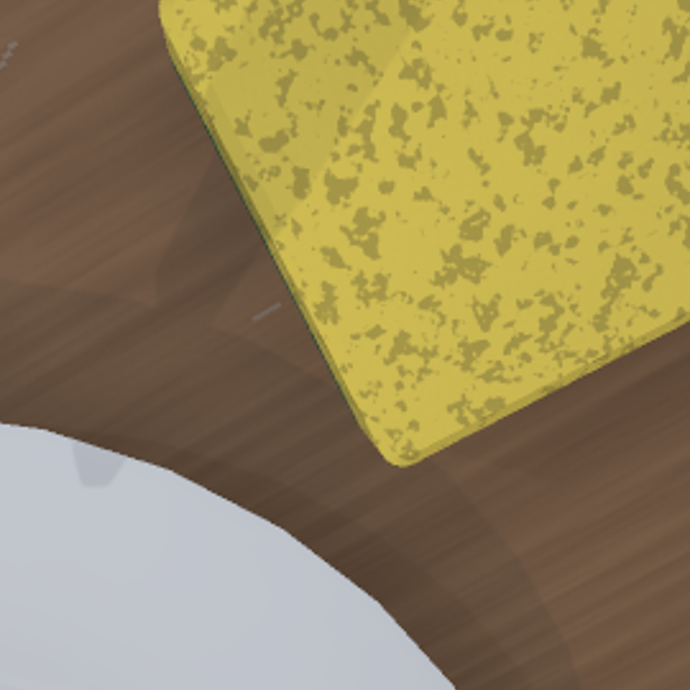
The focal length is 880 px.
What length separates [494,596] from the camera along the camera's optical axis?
165 millimetres

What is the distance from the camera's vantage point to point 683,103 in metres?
0.129

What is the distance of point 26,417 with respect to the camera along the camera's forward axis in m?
0.150

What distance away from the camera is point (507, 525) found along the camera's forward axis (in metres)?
0.164

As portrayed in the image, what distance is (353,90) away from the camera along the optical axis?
4.82 inches

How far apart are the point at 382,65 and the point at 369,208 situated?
18 mm

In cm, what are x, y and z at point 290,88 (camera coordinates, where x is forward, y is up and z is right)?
(12.1, 3.3, -0.8)

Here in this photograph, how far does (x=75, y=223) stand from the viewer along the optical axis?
0.148 meters

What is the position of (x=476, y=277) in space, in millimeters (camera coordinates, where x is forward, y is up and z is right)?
(127, 9, 18)

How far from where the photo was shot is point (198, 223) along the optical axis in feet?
0.495

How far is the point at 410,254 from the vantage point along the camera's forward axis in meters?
0.126
